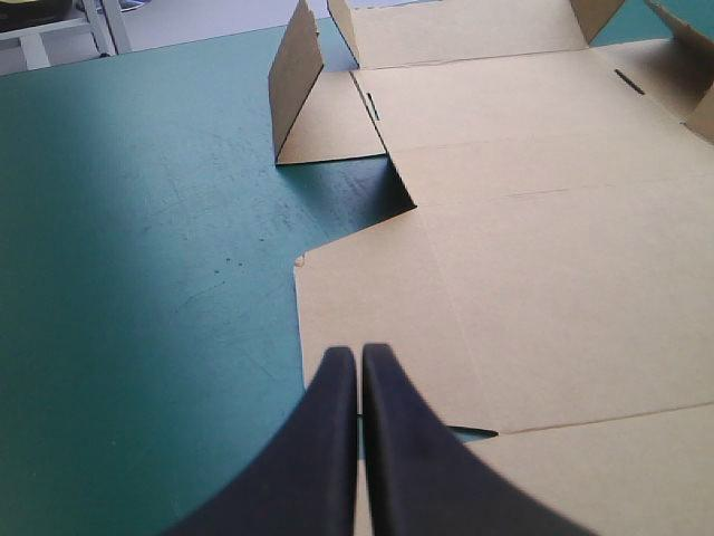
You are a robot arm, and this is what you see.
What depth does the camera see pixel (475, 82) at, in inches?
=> Roughly 23.8 inches.
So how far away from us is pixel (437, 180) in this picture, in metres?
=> Roughly 0.465 metres.
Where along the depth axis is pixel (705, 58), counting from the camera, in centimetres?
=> Roughly 62.7 centimetres.
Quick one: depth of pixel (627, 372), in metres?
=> Roughly 0.315 metres.
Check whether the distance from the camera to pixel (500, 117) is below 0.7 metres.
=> Yes.
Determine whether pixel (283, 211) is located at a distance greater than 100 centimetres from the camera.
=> No.
